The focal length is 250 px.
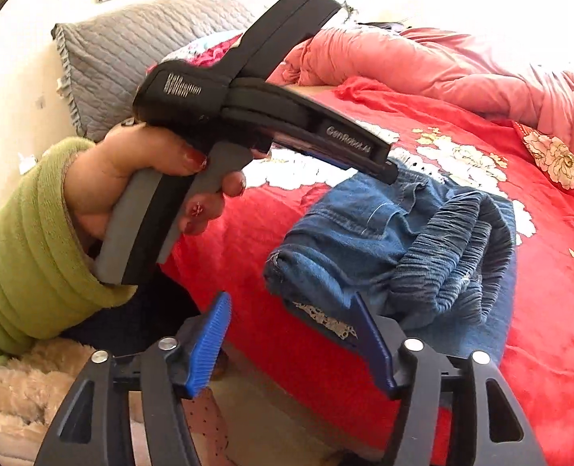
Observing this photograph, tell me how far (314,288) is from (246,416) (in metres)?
0.543

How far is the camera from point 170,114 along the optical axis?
0.082 meters

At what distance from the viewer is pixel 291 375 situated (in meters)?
0.178

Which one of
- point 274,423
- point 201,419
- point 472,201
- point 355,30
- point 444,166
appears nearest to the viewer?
point 472,201

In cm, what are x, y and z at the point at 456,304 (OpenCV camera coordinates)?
(10.5, 4.5, 12.0)

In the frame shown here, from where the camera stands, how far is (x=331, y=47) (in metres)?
0.658

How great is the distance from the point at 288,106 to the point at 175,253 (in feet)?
0.760

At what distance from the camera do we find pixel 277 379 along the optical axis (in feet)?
0.630

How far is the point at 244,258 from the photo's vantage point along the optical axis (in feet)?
0.701

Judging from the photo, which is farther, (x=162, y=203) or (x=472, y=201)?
(x=472, y=201)

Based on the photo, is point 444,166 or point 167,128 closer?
point 167,128

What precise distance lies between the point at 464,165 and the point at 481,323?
1.010 ft

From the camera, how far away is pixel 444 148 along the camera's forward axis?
0.358 m

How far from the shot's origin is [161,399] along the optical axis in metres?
0.048

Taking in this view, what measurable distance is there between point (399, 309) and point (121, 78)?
1.140 m

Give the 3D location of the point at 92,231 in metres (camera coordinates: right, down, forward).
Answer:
(-0.115, -0.001, 0.109)

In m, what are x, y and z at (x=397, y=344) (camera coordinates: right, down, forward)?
(0.040, 0.040, 0.075)

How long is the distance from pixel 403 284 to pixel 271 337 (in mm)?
115

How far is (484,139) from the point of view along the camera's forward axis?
1.277 ft

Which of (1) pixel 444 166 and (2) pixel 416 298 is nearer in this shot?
(2) pixel 416 298

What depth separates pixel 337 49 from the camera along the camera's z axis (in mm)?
645

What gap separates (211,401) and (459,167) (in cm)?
52.7

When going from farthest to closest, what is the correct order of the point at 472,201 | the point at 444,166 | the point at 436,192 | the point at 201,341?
the point at 444,166 → the point at 436,192 → the point at 472,201 → the point at 201,341
